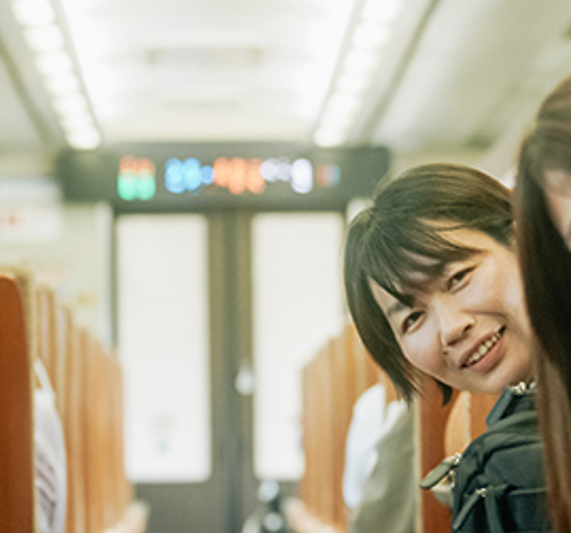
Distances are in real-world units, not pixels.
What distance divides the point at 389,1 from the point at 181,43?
126 cm

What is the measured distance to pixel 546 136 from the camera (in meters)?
1.25

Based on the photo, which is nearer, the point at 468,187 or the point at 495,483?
the point at 495,483

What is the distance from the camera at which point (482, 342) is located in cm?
203

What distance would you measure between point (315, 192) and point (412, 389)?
577cm

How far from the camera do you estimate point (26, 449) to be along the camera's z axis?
8.12 ft

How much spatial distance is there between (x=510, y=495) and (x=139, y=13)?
4.81 m

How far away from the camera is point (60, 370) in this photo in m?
3.36

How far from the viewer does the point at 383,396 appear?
343 cm

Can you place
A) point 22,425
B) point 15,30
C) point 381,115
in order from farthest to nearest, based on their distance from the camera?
point 381,115 > point 15,30 > point 22,425

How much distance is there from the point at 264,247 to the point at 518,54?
227 cm

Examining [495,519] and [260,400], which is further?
[260,400]

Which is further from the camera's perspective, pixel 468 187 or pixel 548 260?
pixel 468 187

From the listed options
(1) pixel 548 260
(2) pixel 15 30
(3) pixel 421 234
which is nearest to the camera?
(1) pixel 548 260

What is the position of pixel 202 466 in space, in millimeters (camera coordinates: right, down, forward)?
(-496, 1194, 7943)

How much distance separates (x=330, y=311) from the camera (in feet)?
26.8

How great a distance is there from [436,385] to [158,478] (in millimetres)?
5712

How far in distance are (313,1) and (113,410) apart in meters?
2.06

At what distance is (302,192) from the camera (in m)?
7.99

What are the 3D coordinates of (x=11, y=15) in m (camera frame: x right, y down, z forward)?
(-1.14, -1.04, 5.67)

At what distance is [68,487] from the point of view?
3729 millimetres

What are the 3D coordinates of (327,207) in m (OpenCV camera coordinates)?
(0.26, -0.36, 8.11)

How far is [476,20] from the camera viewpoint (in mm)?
5944
